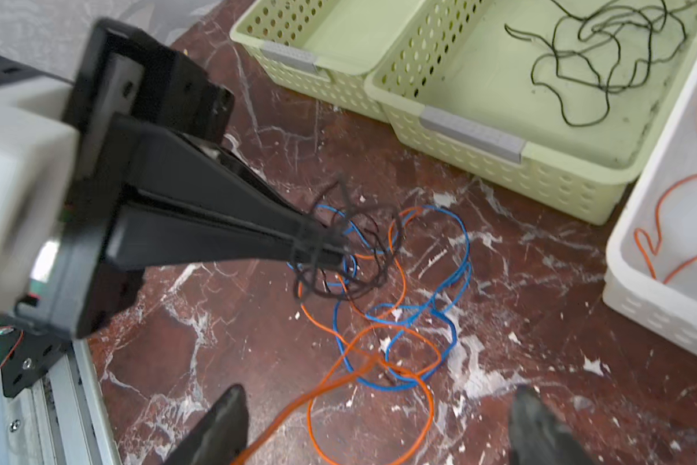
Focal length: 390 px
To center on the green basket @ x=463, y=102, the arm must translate right.
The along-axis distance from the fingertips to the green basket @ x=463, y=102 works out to 32.0 centimeters.
